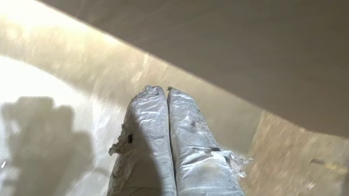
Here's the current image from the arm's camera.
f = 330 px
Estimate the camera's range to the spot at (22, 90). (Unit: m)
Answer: 0.475 m from the camera.
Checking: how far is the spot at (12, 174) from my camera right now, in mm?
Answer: Somewhere near 470 mm.
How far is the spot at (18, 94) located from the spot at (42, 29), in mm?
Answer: It comes to 104 mm.
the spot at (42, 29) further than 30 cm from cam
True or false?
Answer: True
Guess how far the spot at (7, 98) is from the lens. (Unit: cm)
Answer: The depth is 46.6 cm.
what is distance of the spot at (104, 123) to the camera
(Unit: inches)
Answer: Close to 20.7 in.
